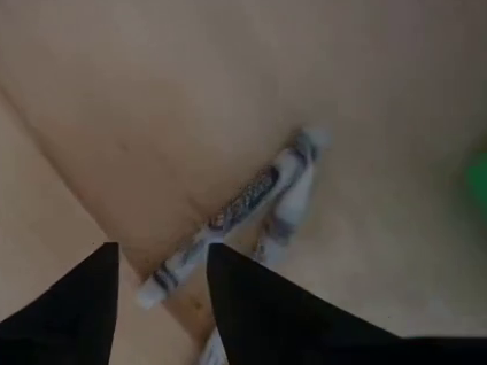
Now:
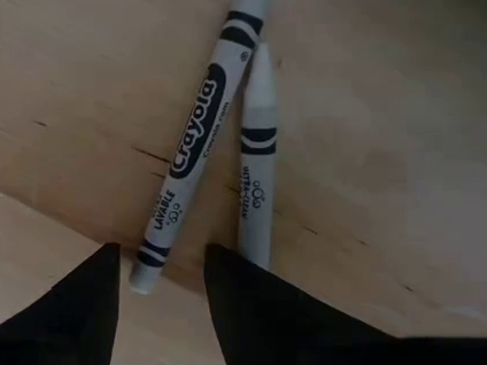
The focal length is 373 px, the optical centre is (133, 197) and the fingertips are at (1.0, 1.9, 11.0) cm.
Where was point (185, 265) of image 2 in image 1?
[184, 301]
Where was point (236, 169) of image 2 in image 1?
[253, 242]
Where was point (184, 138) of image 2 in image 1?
[231, 206]
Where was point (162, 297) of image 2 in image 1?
[157, 322]
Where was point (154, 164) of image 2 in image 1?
[195, 215]
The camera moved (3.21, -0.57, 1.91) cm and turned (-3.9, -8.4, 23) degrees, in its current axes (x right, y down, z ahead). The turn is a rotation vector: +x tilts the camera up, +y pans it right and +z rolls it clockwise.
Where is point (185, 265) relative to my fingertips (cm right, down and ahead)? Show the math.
Same point in image 1: (184, 301)
Lens distortion: small
Corrected for the turn = (184, 301) rotated by (3.9, 8.4, -23) degrees = (272, 239)
Parallax in x = 272 - 185 = 87 px
Pixels from centre = 272 - 133 = 139 px
Depth = (focal length * move right - pixels from centre * move ahead) / parallax = (373 * 3.21 - 139 * 1.91) / 87 = (1197.33 - 265.49) / 87 = 931.84 / 87 = 10.7 cm
Right of the camera = (x - centre x) * depth / focal length = (185 - 133) * 10.7 / 373 = 1.5 cm
Down from the camera = (y - centre y) * depth / focal length = (265 - 197) * 10.7 / 373 = 2.0 cm
Offset = (right, down, depth) - fingertips = (1.5, 2.0, 10.7) - (1.0, 1.9, 11.0) = (0.5, 0.1, -0.3) cm
Between the fingers? yes
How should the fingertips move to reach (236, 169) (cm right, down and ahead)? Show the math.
Same point in image 1: (253, 242)
Lens distortion: small
Corrected for the turn = (253, 242) rotated by (3.9, 8.4, -23) degrees = (319, 154)
Parallax in x = 319 - 236 = 83 px
Pixels from centre = 319 - 133 = 186 px
Depth = (focal length * move right - pixels from centre * move ahead) / parallax = (373 * 3.21 - 186 * 1.91) / 83 = (1197.33 - 355.26) / 83 = 842.07 / 83 = 10.1 cm
Right of the camera = (x - centre x) * depth / focal length = (236 - 133) * 10.1 / 373 = 2.8 cm
Down from the camera = (y - centre y) * depth / focal length = (169 - 197) * 10.1 / 373 = -0.8 cm
Offset = (right, down, depth) - fingertips = (2.8, -0.8, 10.1) - (1.0, 1.9, 11.0) = (1.8, -2.7, -0.9) cm
Between the fingers? no
